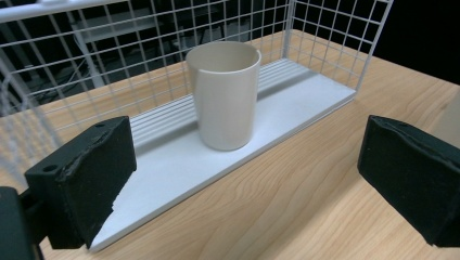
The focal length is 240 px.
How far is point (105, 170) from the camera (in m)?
0.071
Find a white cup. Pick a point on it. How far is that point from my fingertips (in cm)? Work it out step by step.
Where the fingertips would meet: at (251, 134), depth: about 11.2 cm
White cup: at (222, 62), depth: about 26.3 cm
Ahead = object depth - fingertip depth = 26.3 - 11.2 = 15.1 cm
Right of the fingertips: about -1.8 cm
Down from the fingertips: about -7.8 cm
Straight-line distance = sqrt(ahead^2 + right^2 + down^2) = sqrt(15.1^2 + (-1.8)^2 + (-7.8)^2) = 17.1 cm
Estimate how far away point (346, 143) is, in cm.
30.4
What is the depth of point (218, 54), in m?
0.258
